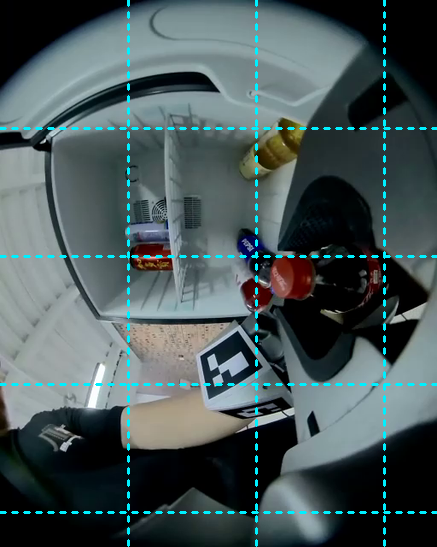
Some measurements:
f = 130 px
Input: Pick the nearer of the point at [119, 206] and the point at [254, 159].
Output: point at [254, 159]
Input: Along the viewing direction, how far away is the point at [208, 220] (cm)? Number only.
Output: 36.6
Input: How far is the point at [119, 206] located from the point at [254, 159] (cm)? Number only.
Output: 38.0
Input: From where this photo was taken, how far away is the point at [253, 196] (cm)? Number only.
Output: 33.5
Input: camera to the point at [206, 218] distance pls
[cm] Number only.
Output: 36.2
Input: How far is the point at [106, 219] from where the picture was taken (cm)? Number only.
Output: 26.2
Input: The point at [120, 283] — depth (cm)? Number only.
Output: 33.6
